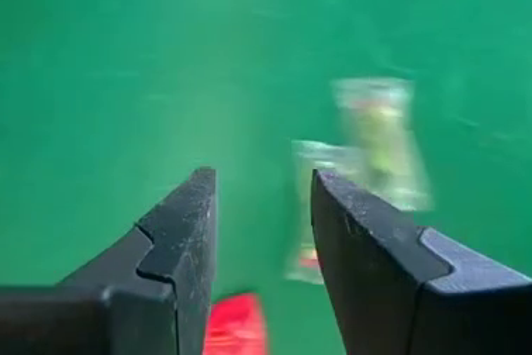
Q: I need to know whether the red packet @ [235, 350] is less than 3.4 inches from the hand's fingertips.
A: No.
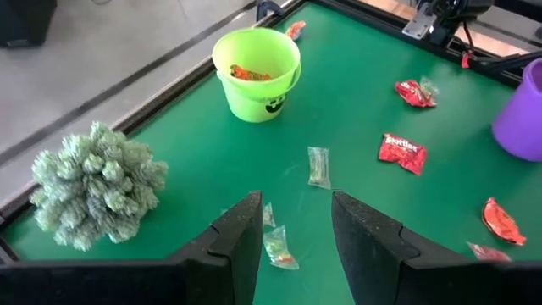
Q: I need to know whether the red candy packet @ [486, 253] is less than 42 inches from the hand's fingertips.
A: Yes.
